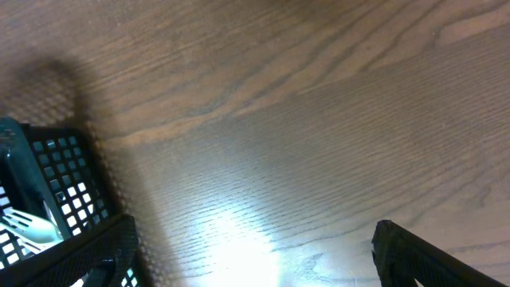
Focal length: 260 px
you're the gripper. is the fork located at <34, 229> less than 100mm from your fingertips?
no
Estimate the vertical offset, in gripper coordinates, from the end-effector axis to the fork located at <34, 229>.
down by 135mm
